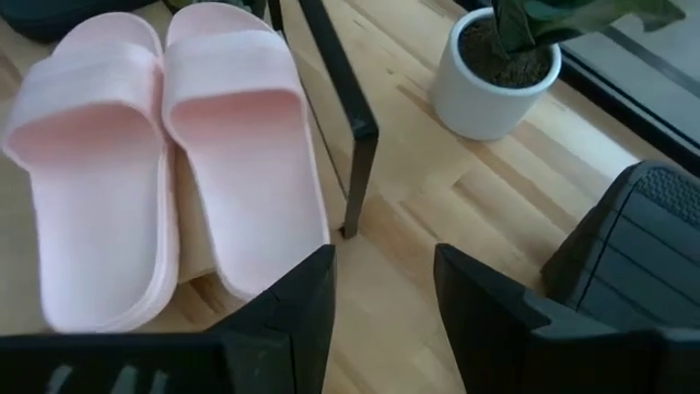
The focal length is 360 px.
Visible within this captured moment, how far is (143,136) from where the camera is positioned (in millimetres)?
244

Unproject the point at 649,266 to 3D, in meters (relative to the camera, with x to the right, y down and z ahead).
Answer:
(0.201, 0.047, 0.242)

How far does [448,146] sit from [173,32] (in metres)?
0.253

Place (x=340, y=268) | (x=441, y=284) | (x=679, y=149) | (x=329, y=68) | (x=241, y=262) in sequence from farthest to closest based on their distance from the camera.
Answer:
(x=679, y=149) > (x=340, y=268) > (x=241, y=262) > (x=329, y=68) > (x=441, y=284)

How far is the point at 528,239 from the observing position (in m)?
0.319

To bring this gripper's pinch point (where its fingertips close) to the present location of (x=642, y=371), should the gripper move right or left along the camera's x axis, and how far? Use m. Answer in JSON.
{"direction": "right", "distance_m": 0.020}

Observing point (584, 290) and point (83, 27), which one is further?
point (83, 27)

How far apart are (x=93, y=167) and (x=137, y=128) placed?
0.042m

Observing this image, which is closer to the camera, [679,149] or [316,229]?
[316,229]

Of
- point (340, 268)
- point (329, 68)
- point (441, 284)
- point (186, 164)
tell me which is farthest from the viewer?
point (340, 268)

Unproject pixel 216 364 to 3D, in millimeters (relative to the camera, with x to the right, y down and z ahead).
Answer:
(-14, 17, 35)

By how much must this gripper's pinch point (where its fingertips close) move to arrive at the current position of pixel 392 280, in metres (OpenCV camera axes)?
(0.019, 0.051, 0.191)

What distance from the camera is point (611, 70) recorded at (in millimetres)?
377

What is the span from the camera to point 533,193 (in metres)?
0.335

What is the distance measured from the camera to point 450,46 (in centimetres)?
30.0

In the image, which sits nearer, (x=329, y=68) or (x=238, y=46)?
(x=329, y=68)

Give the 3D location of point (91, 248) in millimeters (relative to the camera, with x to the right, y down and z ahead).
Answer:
(-170, 32, 225)

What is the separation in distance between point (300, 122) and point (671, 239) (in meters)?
0.273

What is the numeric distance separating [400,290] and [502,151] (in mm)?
170

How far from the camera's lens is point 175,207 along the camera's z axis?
9.90 inches

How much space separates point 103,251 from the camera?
224mm

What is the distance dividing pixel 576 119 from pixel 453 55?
0.558 ft

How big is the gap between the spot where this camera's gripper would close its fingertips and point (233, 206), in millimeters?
161

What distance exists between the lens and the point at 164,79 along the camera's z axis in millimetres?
238

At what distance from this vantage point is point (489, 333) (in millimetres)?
71

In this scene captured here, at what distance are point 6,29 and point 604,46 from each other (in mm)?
636

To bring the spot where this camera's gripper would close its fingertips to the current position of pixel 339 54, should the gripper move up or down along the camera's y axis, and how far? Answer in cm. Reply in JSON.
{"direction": "up", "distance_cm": 8.1}
